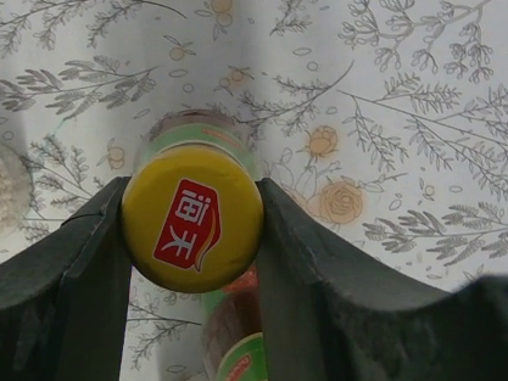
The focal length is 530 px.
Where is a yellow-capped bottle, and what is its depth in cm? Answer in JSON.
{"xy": [193, 205], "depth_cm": 11.7}
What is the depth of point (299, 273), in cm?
7.9
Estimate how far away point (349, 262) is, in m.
0.084
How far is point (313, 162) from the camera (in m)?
0.330
